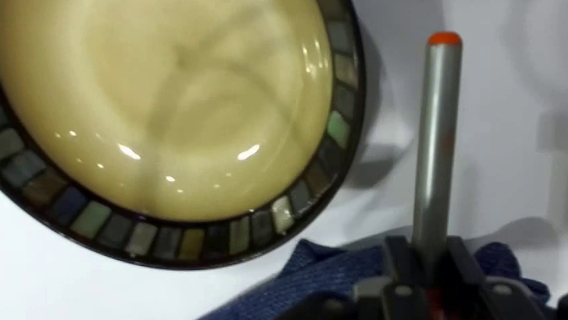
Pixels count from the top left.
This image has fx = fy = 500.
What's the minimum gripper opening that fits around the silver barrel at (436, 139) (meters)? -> Something like 0.011 meters.
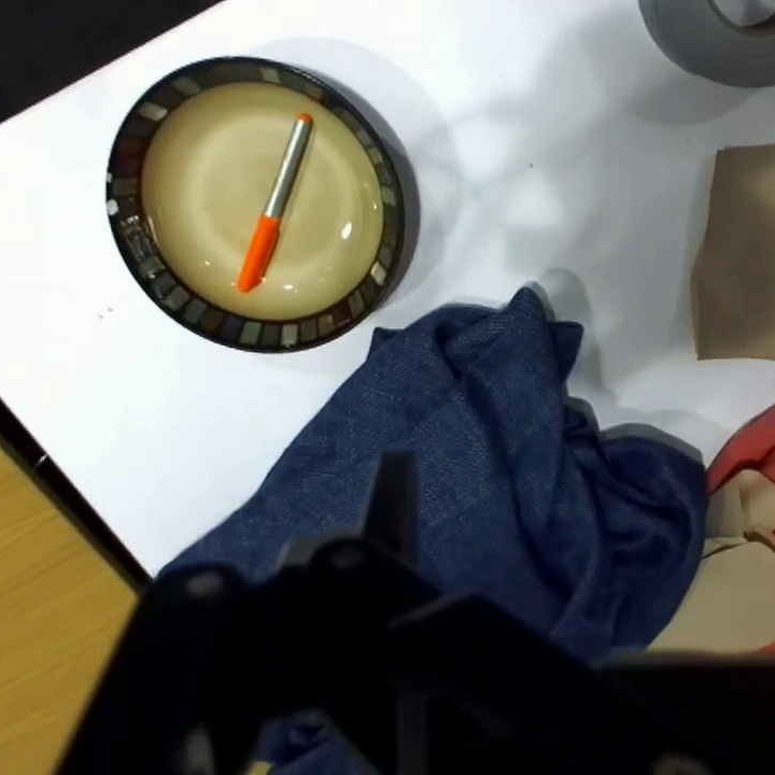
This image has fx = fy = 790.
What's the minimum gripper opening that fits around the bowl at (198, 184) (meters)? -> Something like 0.201 meters.
